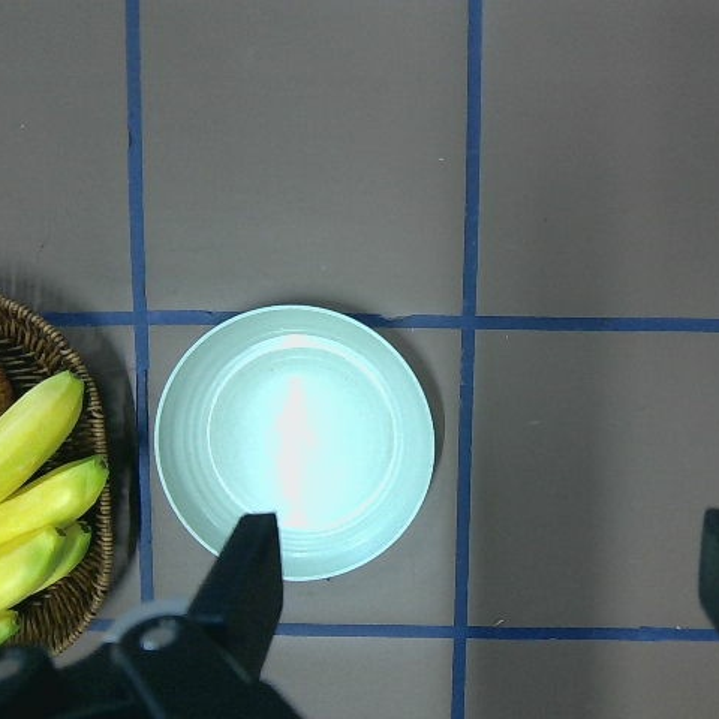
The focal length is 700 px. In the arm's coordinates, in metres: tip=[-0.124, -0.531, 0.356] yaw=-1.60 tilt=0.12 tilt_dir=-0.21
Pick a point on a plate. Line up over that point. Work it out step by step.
Plate: at (295, 415)
Spot straight below the gripper: (455, 369)
Gap right in the picture ≈ -0.118 m
Gap up in the picture ≈ -0.032 m
Picture right, in the arm's axes = (cos(yaw), sin(yaw)) = (cos(-1.60), sin(-1.60)) = (-0.029, -1.000)
Picture up, in the arm's axes = (-sin(yaw), cos(yaw)) = (1.000, -0.029)
Move = gap right × picture right + gap up × picture up = -0.118 × (-0.029, -1.000) + (-0.032) × (1.000, -0.029) = (-0.029, 0.119) m
Target = tip + move = (-0.124, -0.531) + (-0.029, 0.119) = (-0.153, -0.412) m
Distance to move = √((-0.029)² + 0.119²) = 0.122 m
Lined up before moving (within 0.02 m)? 0.122 ≥ 0.02, so no
